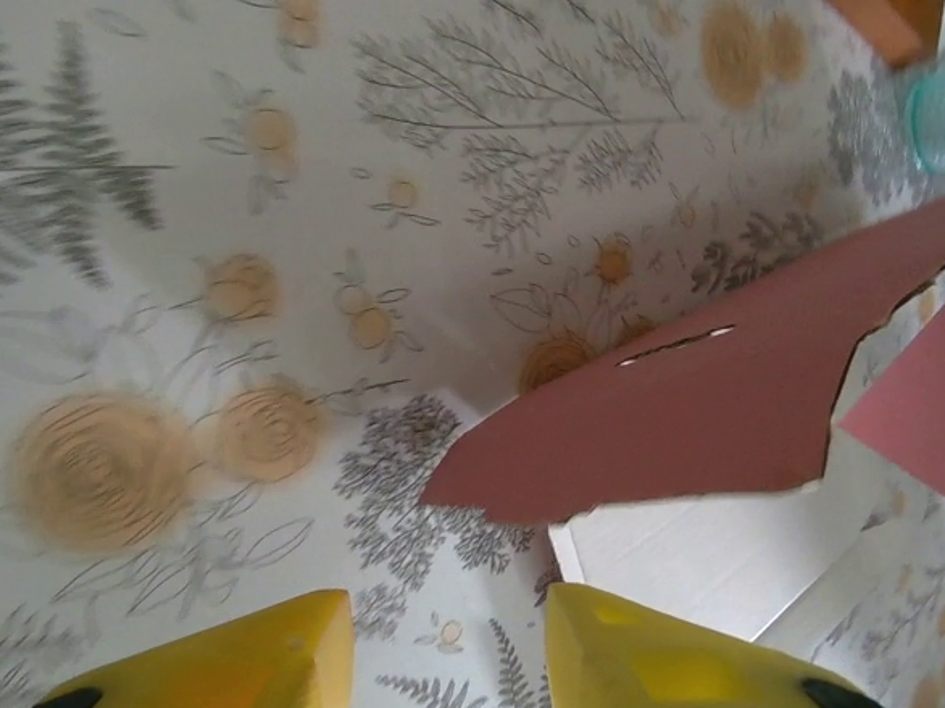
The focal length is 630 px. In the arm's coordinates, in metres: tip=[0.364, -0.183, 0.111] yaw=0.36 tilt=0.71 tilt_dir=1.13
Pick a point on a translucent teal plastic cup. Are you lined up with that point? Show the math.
Translucent teal plastic cup: at (923, 100)
Where the gripper would land if lowered straight down: (270, 520)
Error right in the image ≈ 0.362 m
Error up in the image ≈ 0.196 m
Image right, in the arm's axes = (cos(yaw), sin(yaw)) = (cos(0.36), sin(0.36)) = (0.936, 0.352)
Image up, in the arm's axes = (-sin(yaw), cos(yaw)) = (-0.352, 0.936)
Move = error right · image right + error up · image up = 0.362 · (0.936, 0.352) + 0.196 · (-0.352, 0.936) = (0.270, 0.311) m
New position = tip + move = (0.364, -0.183) + (0.270, 0.311) = (0.634, 0.128) m
Length of the move = √(0.270² + 0.311²) = 0.412 m
Lined up (within 0.02 m)? 0.412 ≥ 0.02, so no
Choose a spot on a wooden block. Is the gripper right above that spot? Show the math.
Wooden block: at (902, 28)
Where the gripper would land if lowered straight down: (270, 520)
Error right in the image ≈ 0.316 m
Error up in the image ≈ 0.218 m
Image right, in the arm's axes = (cos(yaw), sin(yaw)) = (cos(0.36), sin(0.36)) = (0.936, 0.352)
Image up, in the arm's axes = (-sin(yaw), cos(yaw)) = (-0.352, 0.936)
Move = error right · image right + error up · image up = 0.316 · (0.936, 0.352) + 0.218 · (-0.352, 0.936) = (0.219, 0.315) m
New position = tip + move = (0.364, -0.183) + (0.219, 0.315) = (0.583, 0.132) m
Length of the move = √(0.219² + 0.315²) = 0.384 m
Lined up (within 0.02 m)? 0.384 ≥ 0.02, so no
